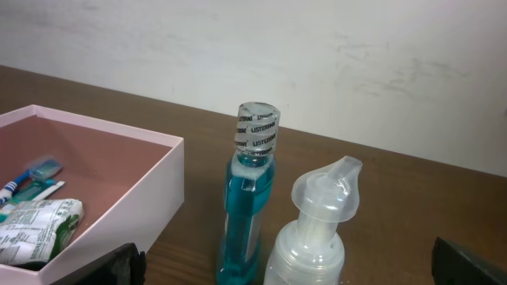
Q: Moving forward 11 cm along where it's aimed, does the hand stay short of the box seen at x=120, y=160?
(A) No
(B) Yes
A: B
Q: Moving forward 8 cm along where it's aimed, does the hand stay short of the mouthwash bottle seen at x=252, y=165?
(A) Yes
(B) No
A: A
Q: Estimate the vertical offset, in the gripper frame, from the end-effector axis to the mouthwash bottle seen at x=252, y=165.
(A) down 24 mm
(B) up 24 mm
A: A
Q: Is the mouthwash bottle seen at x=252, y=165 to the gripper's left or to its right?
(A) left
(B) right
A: A
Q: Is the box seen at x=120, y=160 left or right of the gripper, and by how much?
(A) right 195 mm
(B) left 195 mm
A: B
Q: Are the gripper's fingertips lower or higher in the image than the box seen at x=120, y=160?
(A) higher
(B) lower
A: B
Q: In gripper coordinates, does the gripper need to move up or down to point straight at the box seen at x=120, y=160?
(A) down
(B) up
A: A
